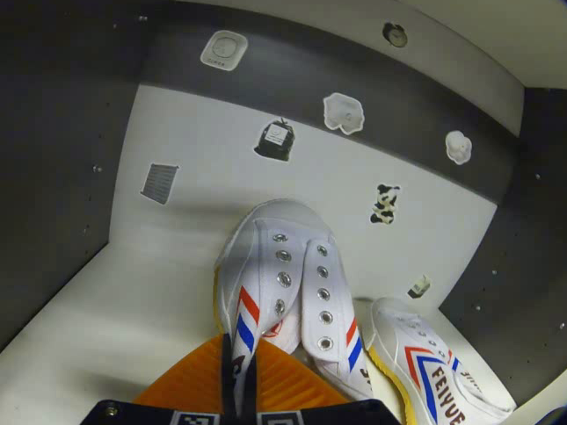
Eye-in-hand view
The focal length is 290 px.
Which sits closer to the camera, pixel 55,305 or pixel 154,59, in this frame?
Pixel 55,305.

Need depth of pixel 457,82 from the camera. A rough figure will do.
About 23 cm.

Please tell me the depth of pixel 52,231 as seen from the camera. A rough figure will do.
About 15 cm.

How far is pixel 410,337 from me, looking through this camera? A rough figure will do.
About 21 cm.

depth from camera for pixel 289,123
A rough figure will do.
About 24 cm.

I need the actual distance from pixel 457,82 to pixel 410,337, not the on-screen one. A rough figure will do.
About 30 cm.

